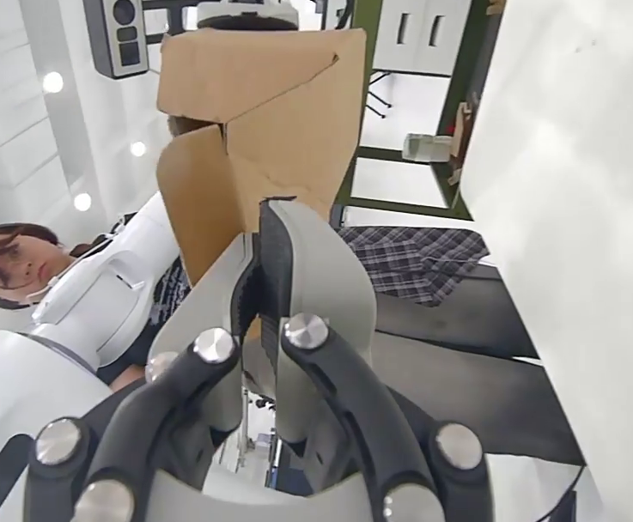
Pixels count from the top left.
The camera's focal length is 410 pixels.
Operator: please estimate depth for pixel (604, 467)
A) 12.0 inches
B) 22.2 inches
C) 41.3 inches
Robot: A) 12.0 inches
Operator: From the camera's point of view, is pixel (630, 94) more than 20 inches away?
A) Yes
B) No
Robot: B) No
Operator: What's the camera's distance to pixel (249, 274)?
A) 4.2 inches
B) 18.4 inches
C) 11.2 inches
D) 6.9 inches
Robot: A) 4.2 inches
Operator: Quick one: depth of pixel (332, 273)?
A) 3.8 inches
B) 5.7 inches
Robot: A) 3.8 inches
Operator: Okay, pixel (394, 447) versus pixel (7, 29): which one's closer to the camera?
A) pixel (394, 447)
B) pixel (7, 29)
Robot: A) pixel (394, 447)
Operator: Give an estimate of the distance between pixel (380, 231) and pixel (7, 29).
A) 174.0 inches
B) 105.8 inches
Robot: A) 174.0 inches
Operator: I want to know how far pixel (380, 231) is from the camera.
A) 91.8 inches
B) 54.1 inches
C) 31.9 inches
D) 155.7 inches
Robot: C) 31.9 inches
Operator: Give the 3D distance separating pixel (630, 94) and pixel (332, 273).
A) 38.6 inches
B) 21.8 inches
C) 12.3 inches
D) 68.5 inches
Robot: C) 12.3 inches
